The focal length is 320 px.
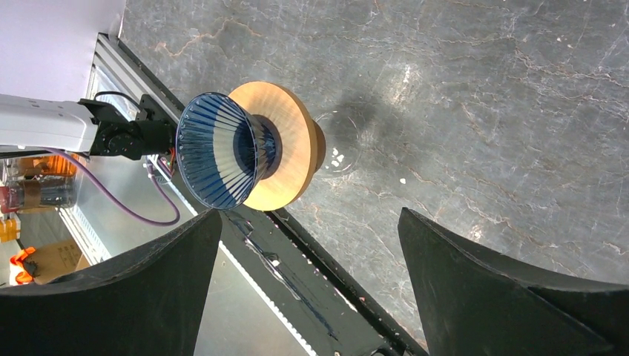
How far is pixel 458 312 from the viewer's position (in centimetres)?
9.0

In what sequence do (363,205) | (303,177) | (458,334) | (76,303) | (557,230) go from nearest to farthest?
(76,303) < (458,334) < (303,177) < (557,230) < (363,205)

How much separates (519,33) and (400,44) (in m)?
0.114

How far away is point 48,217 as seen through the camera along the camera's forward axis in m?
3.280

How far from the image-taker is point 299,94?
1.434 feet

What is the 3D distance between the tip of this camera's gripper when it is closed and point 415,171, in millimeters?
250

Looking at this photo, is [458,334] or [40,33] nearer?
[458,334]

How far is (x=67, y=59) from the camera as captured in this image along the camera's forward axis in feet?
2.261

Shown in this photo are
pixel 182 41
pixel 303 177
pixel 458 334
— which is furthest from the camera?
pixel 182 41

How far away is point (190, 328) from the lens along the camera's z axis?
113mm

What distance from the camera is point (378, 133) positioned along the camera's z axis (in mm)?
384

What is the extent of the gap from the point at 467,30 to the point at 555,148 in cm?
14.2

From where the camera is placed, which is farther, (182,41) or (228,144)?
(182,41)

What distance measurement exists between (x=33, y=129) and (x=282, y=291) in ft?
1.329

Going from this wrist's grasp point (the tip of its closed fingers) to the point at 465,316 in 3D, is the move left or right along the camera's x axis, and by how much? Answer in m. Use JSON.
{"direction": "right", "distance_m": 0.043}

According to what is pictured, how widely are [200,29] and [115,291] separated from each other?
545 millimetres

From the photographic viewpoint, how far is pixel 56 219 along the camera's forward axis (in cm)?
316.6

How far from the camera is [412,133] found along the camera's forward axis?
36.3 centimetres

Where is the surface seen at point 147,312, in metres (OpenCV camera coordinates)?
(-0.044, 0.035, 0.084)

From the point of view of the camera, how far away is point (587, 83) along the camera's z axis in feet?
0.903

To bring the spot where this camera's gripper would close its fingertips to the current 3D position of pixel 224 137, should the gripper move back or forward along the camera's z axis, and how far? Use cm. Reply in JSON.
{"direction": "forward", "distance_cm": 15.4}

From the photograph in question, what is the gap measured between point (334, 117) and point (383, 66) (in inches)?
3.40

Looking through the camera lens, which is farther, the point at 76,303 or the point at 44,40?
the point at 44,40

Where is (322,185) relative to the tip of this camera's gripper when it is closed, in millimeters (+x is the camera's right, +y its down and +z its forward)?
(14, -9, 290)

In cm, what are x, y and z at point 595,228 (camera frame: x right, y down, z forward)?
(25.6, 4.5, 28.7)

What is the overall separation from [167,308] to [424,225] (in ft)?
0.297

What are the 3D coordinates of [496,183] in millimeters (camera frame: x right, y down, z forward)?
(187, 5, 324)
